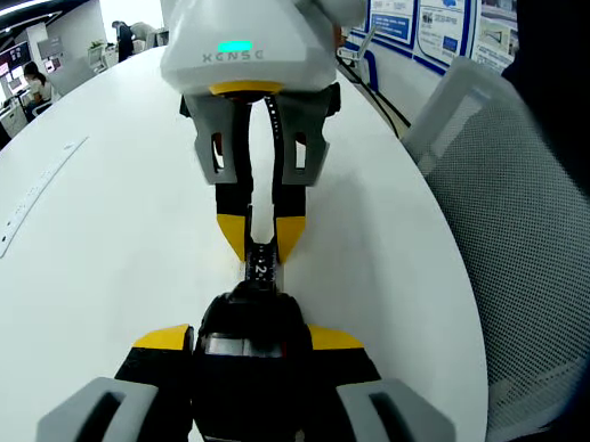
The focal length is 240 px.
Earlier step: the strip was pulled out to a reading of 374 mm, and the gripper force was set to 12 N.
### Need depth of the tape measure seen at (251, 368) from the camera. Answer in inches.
That's 2.8 inches.

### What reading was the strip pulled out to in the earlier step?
The strip was pulled out to a reading of 374 mm.

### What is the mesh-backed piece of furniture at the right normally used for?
Sitting on

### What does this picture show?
Two robotic grippers with yellow-tipped fingers meet over a white table in an office, with a dark strip marked with white numbers between them.

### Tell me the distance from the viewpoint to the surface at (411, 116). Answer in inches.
About 84.1 inches from the camera.

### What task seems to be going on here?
Two grippers appear to be handling a tape measure, with one holding its dark, numbered strip.

